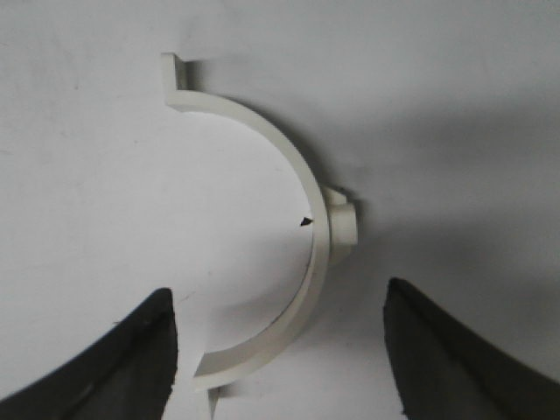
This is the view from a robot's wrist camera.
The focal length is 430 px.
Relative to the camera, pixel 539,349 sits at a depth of 0.198 m.
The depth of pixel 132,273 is 0.199 m.
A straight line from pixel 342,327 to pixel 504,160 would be 0.105 m long.
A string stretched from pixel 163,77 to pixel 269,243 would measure 0.085 m.
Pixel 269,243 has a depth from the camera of 0.198 m.
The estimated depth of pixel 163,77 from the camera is 0.177 m.
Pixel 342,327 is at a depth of 0.199 m.
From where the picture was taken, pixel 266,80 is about 0.194 m away.
